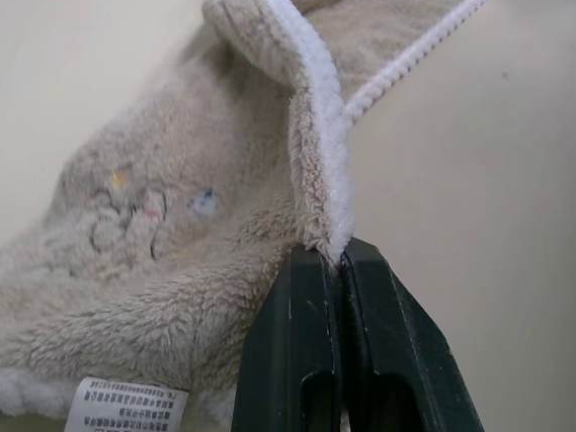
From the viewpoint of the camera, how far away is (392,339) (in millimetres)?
62

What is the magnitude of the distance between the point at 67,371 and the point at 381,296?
7.3 cm

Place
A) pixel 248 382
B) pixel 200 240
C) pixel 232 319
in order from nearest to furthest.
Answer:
pixel 248 382, pixel 232 319, pixel 200 240

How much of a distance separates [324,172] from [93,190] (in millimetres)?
91

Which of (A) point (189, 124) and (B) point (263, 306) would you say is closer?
(B) point (263, 306)

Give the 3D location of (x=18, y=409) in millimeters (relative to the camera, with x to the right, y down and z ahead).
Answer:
(-61, 44, 89)

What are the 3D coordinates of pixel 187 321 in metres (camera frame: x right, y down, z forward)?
(-0.023, 0.024, 0.089)

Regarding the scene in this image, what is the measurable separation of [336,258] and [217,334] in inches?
1.24

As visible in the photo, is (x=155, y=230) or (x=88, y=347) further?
(x=155, y=230)

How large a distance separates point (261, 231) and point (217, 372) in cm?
4.1

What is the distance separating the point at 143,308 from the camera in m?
0.09

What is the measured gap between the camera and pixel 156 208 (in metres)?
0.13

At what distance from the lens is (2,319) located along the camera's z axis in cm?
10.3

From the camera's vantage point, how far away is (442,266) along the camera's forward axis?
13.2 centimetres

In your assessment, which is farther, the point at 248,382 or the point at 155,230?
the point at 155,230

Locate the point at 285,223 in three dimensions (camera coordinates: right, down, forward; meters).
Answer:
(-0.001, 0.002, 0.110)

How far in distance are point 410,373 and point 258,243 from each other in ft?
0.20

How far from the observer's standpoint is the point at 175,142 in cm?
15.1

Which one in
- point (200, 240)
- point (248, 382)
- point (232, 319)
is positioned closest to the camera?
point (248, 382)

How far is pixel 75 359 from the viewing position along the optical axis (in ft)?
0.29

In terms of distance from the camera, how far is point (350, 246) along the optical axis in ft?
0.27

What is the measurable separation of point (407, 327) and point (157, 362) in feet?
0.18

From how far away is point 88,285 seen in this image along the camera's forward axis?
11.2 centimetres
